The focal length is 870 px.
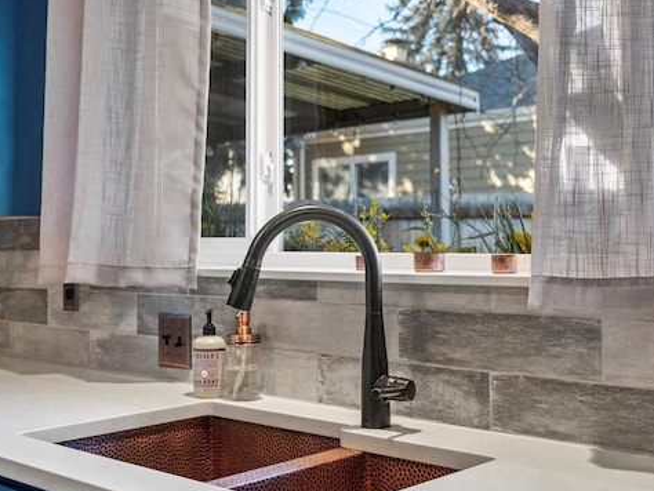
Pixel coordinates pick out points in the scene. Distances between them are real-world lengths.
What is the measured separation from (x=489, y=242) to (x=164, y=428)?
30.3 inches

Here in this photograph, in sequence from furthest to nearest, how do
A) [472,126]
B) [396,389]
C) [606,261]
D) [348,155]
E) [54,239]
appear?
[348,155] → [472,126] → [54,239] → [396,389] → [606,261]

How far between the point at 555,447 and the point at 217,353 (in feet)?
2.54

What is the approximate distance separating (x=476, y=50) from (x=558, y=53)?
119cm

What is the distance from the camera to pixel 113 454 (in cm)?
166

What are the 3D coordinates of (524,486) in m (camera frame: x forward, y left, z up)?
(1.20, -0.27, -0.33)

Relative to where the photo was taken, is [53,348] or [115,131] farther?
[53,348]

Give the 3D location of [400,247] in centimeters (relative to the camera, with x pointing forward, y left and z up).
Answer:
(199, -17, 0)

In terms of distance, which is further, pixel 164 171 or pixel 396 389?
pixel 164 171

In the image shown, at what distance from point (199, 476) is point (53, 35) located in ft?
3.87

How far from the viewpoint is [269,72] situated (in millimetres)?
2209

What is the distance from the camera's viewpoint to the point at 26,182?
2.38 m

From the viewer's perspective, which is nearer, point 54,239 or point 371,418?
point 371,418

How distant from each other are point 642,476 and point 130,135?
1.36 m

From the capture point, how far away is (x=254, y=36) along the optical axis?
2.20m

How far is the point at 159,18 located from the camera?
199 cm

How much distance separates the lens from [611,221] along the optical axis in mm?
1259

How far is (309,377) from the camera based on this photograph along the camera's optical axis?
1.84 meters

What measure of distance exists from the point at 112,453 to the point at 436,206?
1.03 metres

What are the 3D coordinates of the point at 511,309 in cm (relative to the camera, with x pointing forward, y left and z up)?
(151, -32, -11)

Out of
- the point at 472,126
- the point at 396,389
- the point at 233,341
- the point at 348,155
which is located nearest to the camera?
the point at 396,389

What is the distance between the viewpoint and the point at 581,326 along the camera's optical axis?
1429 mm

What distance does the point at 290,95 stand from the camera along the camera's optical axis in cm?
238
